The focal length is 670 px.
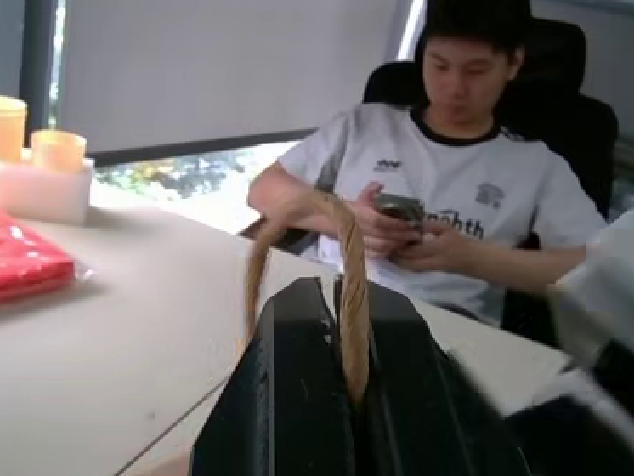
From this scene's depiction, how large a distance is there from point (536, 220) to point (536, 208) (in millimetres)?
19

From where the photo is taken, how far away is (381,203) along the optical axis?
3.350 ft

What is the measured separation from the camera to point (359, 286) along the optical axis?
0.254 ft

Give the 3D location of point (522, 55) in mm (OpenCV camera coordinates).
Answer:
(309, -277, 1049)

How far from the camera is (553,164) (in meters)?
1.082

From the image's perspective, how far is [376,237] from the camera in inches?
39.71

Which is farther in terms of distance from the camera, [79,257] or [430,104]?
[430,104]

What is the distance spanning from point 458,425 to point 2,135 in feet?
2.336

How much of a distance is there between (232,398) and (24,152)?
728 millimetres

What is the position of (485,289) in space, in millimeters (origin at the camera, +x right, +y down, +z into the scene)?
(254, 79, 1044)

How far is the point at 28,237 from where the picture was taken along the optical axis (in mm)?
613

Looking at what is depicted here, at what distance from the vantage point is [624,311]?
0.507ft

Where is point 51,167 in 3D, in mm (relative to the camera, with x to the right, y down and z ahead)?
(-285, -76, 701)

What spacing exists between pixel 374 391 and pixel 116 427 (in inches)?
15.87

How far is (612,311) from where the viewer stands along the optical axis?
157 millimetres

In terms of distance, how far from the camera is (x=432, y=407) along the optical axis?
66mm

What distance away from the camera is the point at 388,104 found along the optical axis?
115.9cm

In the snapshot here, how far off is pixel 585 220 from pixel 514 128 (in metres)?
0.200

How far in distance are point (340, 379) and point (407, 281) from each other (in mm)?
973
